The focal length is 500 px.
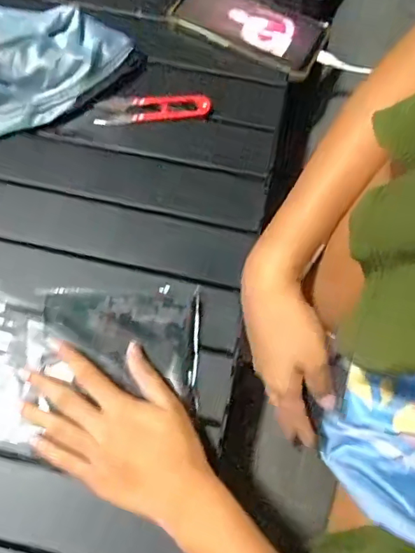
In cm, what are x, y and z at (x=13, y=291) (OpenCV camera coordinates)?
(-17.1, 1.3, 43.2)

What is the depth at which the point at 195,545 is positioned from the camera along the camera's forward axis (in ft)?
1.04

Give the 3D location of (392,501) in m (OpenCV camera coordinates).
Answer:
(0.139, 0.169, 0.384)

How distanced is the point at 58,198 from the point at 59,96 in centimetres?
10.3

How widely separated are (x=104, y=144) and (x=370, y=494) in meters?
0.39

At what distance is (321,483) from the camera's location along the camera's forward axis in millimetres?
451

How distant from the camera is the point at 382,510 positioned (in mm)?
380

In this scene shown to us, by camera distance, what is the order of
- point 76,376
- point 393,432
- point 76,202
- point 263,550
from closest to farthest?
point 263,550, point 76,376, point 393,432, point 76,202

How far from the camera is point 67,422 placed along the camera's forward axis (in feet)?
1.23

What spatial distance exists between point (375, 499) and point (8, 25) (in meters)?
0.53

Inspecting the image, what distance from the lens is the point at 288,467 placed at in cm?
46.2

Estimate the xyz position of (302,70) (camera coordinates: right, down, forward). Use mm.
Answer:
(98, -216, 525)

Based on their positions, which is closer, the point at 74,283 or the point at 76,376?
the point at 76,376

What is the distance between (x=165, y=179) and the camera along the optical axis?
0.48 metres

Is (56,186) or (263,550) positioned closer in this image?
(263,550)

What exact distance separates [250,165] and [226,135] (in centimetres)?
4.2

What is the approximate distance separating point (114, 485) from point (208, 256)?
8.22 inches

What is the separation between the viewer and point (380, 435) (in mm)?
427

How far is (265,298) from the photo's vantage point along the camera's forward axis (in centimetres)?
37.1

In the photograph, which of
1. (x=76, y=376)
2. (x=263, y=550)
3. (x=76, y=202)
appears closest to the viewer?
(x=263, y=550)

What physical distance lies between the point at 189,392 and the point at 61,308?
5.01 inches

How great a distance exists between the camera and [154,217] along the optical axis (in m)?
0.47

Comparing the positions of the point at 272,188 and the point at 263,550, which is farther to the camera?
the point at 272,188
